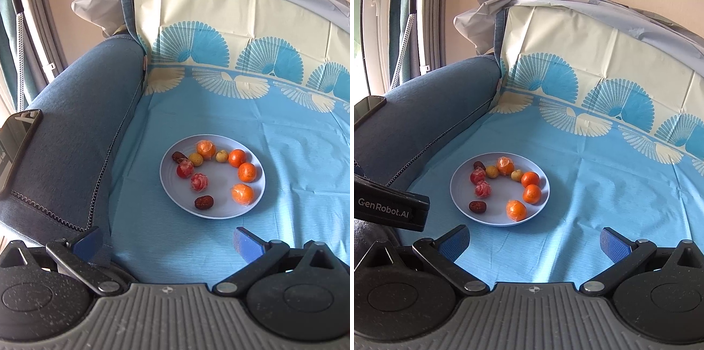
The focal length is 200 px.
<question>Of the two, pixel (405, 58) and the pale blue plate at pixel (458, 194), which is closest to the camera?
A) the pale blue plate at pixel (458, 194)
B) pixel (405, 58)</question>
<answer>A</answer>
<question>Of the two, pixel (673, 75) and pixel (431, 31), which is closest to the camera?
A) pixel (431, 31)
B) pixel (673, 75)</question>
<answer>B</answer>
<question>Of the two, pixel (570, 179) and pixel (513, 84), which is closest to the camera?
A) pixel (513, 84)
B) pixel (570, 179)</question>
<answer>B</answer>
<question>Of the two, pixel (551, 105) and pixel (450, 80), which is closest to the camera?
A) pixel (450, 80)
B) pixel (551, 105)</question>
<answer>A</answer>
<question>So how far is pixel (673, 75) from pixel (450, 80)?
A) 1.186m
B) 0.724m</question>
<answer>B</answer>
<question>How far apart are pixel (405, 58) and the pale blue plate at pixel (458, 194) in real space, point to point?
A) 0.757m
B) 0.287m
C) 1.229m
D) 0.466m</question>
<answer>A</answer>
